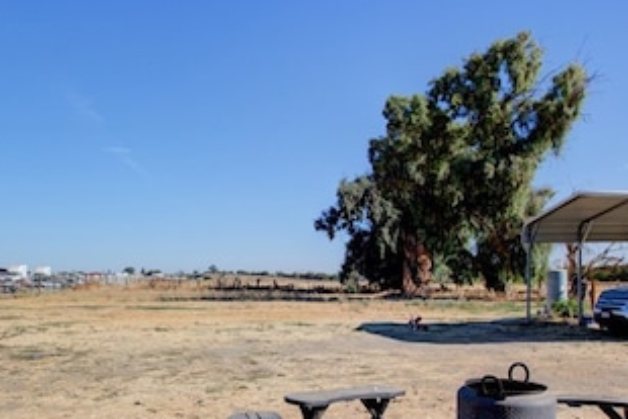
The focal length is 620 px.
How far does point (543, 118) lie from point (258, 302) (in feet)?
56.6

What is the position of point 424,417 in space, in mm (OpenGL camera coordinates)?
(1224, -2368, -6983)

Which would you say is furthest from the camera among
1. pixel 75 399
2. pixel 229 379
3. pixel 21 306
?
pixel 21 306

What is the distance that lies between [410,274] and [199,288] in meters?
23.8

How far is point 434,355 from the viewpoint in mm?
12455

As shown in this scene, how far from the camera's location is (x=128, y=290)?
2212 inches

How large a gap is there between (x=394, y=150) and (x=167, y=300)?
16.5m

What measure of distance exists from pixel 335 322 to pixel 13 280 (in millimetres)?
45686

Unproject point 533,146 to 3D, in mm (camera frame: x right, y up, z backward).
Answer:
(10319, 2802, -31779)

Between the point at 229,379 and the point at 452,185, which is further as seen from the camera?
the point at 452,185

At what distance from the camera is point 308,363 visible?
1105 cm

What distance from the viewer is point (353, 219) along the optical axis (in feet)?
158

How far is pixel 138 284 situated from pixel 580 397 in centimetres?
6739

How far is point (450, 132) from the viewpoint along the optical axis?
106 ft

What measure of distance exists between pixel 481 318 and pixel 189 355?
41.4 ft

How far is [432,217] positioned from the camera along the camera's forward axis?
3371 cm

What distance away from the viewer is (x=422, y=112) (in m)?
32.4

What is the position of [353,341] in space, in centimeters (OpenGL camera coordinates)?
(91, -320, -1492)

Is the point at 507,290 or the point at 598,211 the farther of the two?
the point at 507,290

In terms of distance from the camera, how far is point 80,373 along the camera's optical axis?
9853 mm

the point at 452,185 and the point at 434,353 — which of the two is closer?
the point at 434,353

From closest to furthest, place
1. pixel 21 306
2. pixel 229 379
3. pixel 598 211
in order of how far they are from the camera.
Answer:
pixel 229 379 → pixel 598 211 → pixel 21 306

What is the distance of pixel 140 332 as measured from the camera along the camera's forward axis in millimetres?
16949
